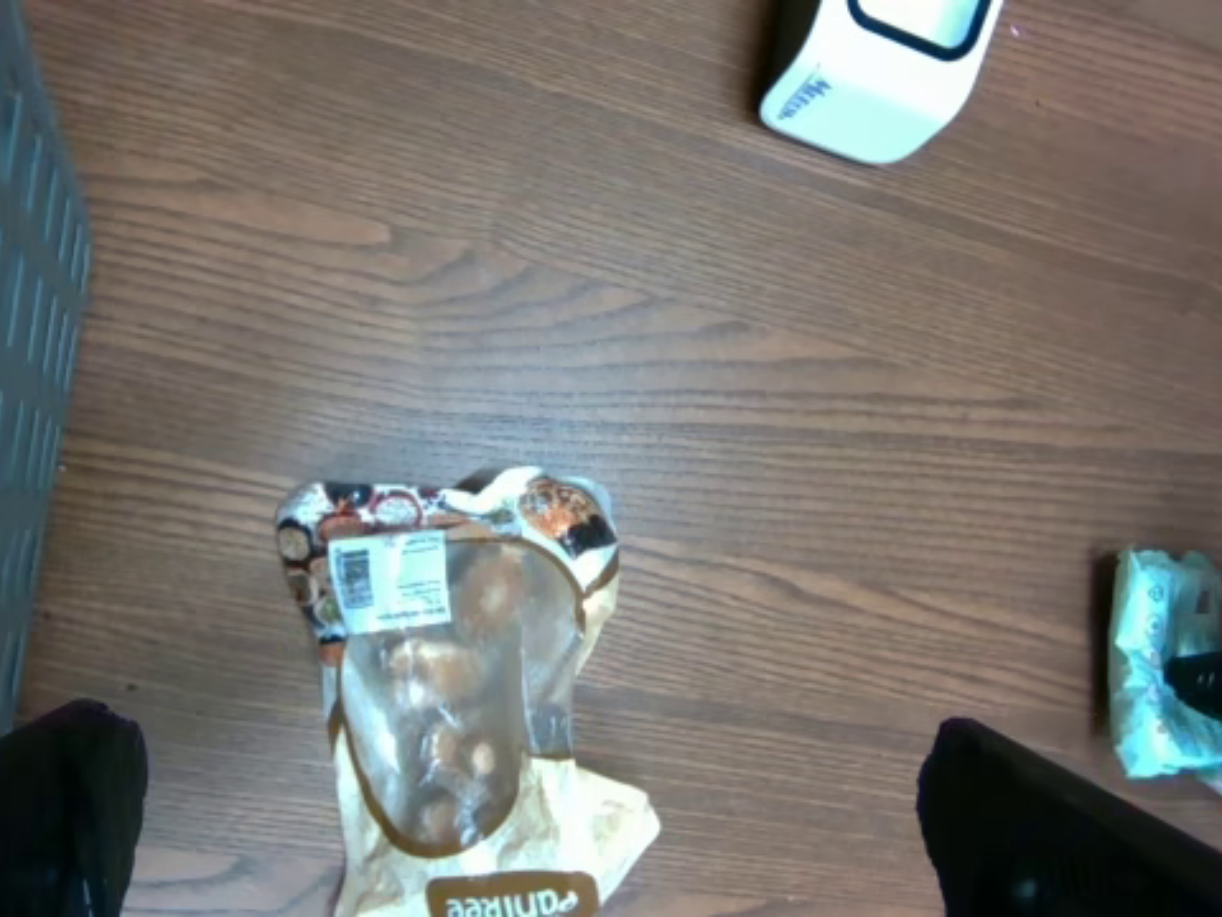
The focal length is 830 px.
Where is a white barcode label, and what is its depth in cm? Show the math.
Position in the image: (388, 569)
Edges: (334, 588), (446, 576)
Apparent size = sqrt((446 - 334)**2 + (588 - 576)**2) = 113 px
Real size ~ 4.7 cm
Depth = focal length * real size / apparent size = 830 * 4.7 / 113 = 34.5 cm
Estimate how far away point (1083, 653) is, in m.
0.465
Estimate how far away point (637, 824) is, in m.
0.383
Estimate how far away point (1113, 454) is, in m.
0.481
